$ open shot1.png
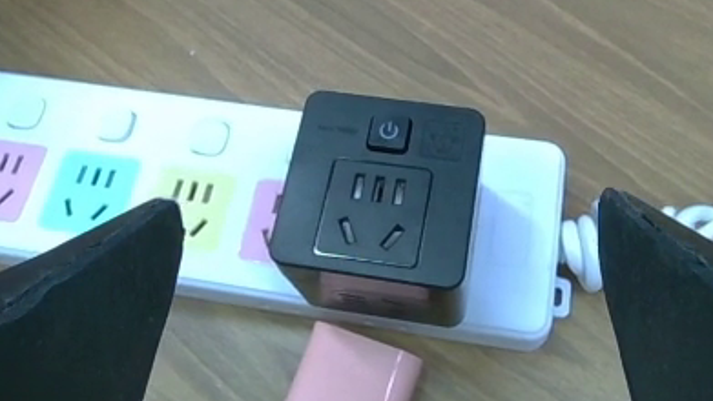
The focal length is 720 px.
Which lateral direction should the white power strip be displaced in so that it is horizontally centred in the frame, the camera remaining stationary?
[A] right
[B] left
[A]
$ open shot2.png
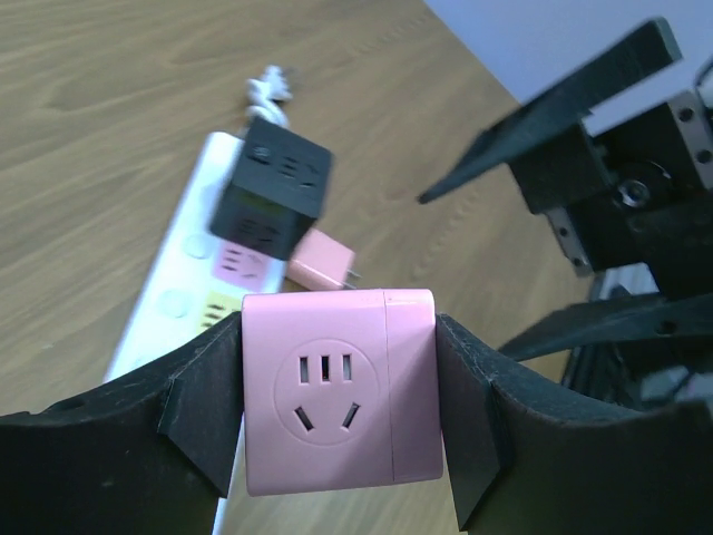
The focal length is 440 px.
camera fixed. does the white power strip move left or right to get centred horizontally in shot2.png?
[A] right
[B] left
[A]
